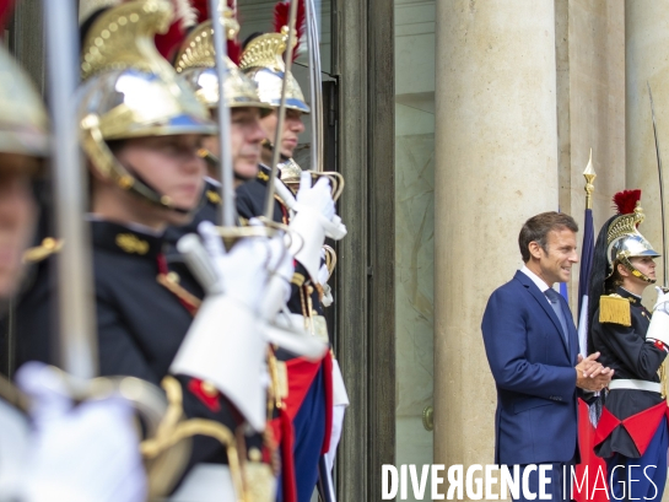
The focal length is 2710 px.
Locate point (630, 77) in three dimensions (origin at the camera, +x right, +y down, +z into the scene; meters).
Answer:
(1.95, -1.14, 17.84)

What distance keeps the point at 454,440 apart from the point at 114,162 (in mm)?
10697

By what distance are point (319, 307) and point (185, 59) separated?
5.37 ft

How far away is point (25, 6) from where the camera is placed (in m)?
11.6

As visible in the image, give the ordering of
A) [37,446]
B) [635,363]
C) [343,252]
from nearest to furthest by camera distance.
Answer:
[37,446] < [635,363] < [343,252]

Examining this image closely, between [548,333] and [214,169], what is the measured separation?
474 centimetres

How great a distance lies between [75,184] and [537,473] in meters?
7.77

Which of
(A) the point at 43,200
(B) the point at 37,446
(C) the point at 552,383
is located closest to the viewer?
(B) the point at 37,446

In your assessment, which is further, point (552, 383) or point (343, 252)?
point (343, 252)

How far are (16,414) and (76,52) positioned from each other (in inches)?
73.3

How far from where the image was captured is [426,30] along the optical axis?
18854 millimetres

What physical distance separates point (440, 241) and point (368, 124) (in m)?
1.51

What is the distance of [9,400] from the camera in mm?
4097

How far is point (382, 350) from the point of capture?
1738cm

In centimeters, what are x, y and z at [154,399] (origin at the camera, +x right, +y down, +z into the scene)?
(-28, 23, 424)

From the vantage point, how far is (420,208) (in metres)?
19.2

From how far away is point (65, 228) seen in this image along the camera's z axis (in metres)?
3.64

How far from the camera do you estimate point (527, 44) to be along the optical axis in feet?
51.8

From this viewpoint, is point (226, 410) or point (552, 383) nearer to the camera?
point (226, 410)

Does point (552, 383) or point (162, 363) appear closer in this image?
point (162, 363)

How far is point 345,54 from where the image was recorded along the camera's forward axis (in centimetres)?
1691

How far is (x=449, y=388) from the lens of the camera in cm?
1564

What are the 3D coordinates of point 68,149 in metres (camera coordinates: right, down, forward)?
(-0.36, -0.14, 3.63)
